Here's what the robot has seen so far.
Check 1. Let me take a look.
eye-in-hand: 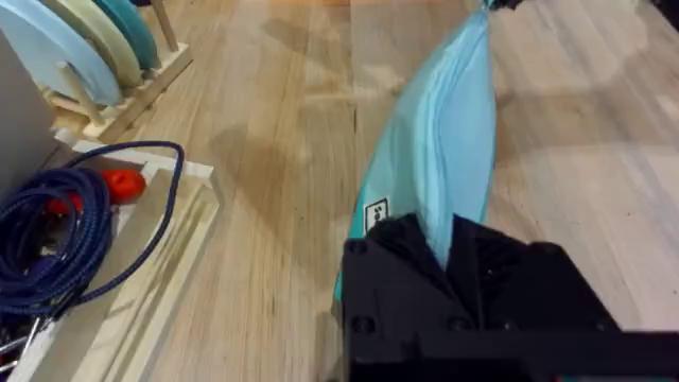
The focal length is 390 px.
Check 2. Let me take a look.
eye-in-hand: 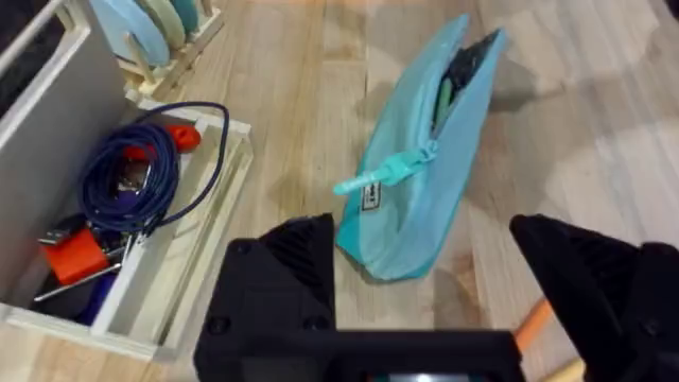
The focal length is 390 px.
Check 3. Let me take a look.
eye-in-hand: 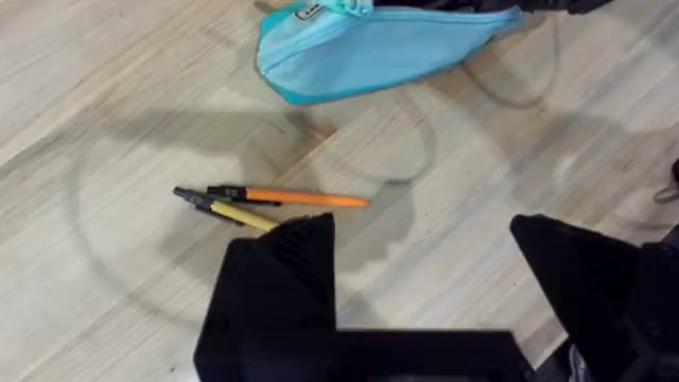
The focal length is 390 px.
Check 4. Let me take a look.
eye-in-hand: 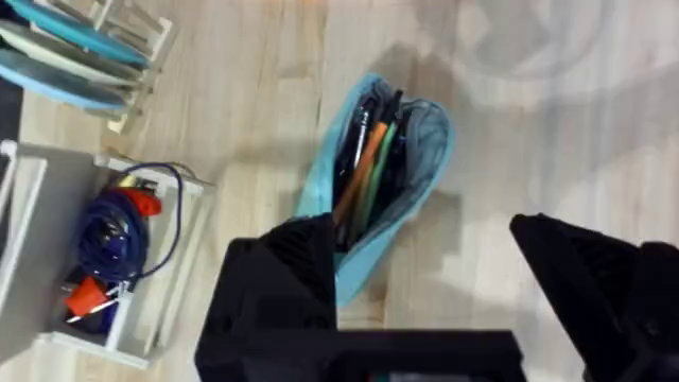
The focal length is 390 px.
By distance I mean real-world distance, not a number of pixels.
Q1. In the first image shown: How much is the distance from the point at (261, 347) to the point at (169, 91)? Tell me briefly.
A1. Straight line: 24.3cm.

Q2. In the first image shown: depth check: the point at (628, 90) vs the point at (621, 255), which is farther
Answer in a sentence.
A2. It would be the point at (628, 90).

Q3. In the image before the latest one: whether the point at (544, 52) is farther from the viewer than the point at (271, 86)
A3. yes

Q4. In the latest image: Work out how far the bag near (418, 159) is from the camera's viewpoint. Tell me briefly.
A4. Close to 34.7cm.

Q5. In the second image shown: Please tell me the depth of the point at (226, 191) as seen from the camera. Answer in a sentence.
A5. It's roughly 32.2cm from the lens.

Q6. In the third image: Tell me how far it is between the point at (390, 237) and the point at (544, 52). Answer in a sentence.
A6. I'd say 26.0cm.

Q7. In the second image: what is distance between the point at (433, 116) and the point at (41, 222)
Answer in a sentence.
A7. It comes to 27.2cm.

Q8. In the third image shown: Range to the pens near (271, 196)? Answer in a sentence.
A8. It's 34.1cm away.

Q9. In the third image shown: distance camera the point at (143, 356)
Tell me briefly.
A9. Somewhere near 33.1cm.

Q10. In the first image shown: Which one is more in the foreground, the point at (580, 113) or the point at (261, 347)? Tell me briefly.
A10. The point at (261, 347), it seems.

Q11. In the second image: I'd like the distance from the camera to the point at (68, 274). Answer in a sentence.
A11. I'd say 25.0cm.

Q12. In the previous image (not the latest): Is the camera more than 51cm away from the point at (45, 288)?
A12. no

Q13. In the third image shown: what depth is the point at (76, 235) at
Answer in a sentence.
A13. I'd estimate 31.1cm.

